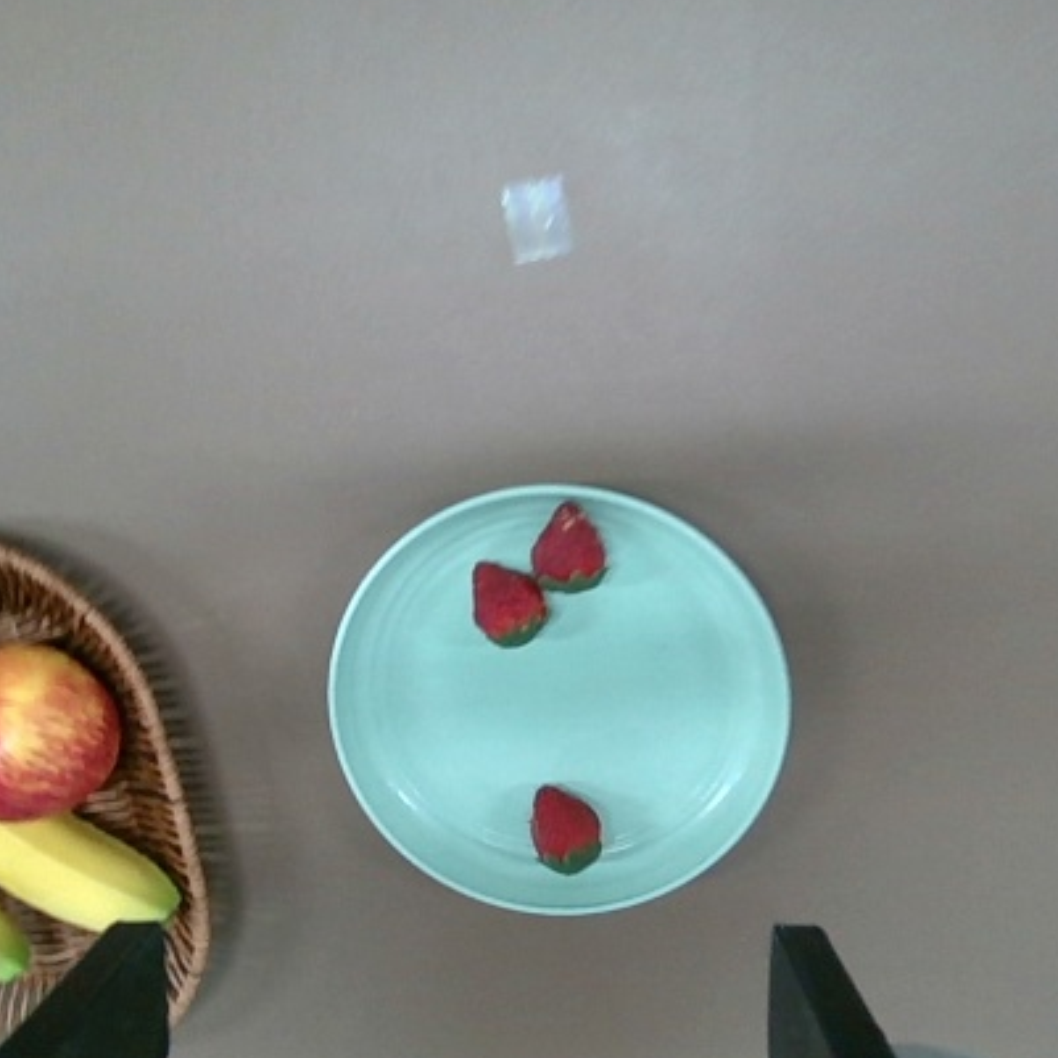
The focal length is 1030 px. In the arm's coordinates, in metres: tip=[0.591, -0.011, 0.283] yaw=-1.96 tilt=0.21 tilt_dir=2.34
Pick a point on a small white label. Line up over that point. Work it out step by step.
Small white label: pixel (536, 212)
Going straight down, the gripper lands at: (564, 532)
Gap right in the picture: about -0.011 m
Gap up in the picture: about 0.126 m
Picture right, in the arm's axes = (cos(yaw), sin(yaw)) = (cos(-1.96), sin(-1.96)) = (-0.379, -0.925)
Picture up, in the arm's axes = (-sin(yaw), cos(yaw)) = (0.925, -0.379)
Move = gap right * picture right + gap up * picture up = -0.011 * (-0.379, -0.925) + 0.126 * (0.925, -0.379) = (0.121, -0.038) m
Goal = tip + move = (0.591, -0.011) + (0.121, -0.038) = (0.712, -0.049) m
Distance to move = sqrt(0.121^2 + (-0.038)^2) = 0.127 m
Already lined up (within 0.02 m)? 0.127 >= 0.02, so no
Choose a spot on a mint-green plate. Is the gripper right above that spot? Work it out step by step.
Mint-green plate: pixel (647, 700)
Going straight down, the gripper lands at: (564, 532)
Gap right in the picture: about 0.035 m
Gap up in the picture: about -0.082 m
Picture right, in the arm's axes = (cos(yaw), sin(yaw)) = (cos(-1.96), sin(-1.96)) = (-0.379, -0.925)
Picture up, in the arm's axes = (-sin(yaw), cos(yaw)) = (0.925, -0.379)
Move = gap right * picture right + gap up * picture up = 0.035 * (-0.379, -0.925) + (-0.082) * (0.925, -0.379) = (-0.089, -0.001) m
Goal = tip + move = (0.591, -0.011) + (-0.089, -0.001) = (0.502, -0.012) m
Distance to move = sqrt((-0.089)^2 + (-0.001)^2) = 0.089 m
Lined up (within 0.02 m)? 0.089 >= 0.02, so no
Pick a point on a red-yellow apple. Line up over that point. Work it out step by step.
Red-yellow apple: pixel (19, 732)
Going straight down, the gripper lands at: (564, 532)
Gap right in the picture: about -0.218 m
Gap up in the picture: about -0.070 m
Picture right, in the arm's axes = (cos(yaw), sin(yaw)) = (cos(-1.96), sin(-1.96)) = (-0.379, -0.925)
Picture up, in the arm's axes = (-sin(yaw), cos(yaw)) = (0.925, -0.379)
Move = gap right * picture right + gap up * picture up = -0.218 * (-0.379, -0.925) + (-0.070) * (0.925, -0.379) = (0.018, 0.228) m
Goal = tip + move = (0.591, -0.011) + (0.018, 0.228) = (0.609, 0.217) m
Distance to move = sqrt(0.018^2 + 0.228^2) = 0.229 m
Already lined up (within 0.02 m)? 0.229 >= 0.02, so no
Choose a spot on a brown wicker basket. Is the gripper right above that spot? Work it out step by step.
Brown wicker basket: pixel (19, 600)
Going straight down, the gripper lands at: (564, 532)
Gap right in the picture: about -0.244 m
Gap up in the picture: about -0.032 m
Picture right, in the arm's axes = (cos(yaw), sin(yaw)) = (cos(-1.96), sin(-1.96)) = (-0.379, -0.925)
Picture up, in the arm's axes = (-sin(yaw), cos(yaw)) = (0.925, -0.379)
Move = gap right * picture right + gap up * picture up = -0.244 * (-0.379, -0.925) + (-0.032) * (0.925, -0.379) = (0.063, 0.238) m
Goal = tip + move = (0.591, -0.011) + (0.063, 0.238) = (0.654, 0.227) m
Distance to move = sqrt(0.063^2 + 0.238^2) = 0.246 m
Lined up (within 0.02 m)? 0.246 >= 0.02, so no
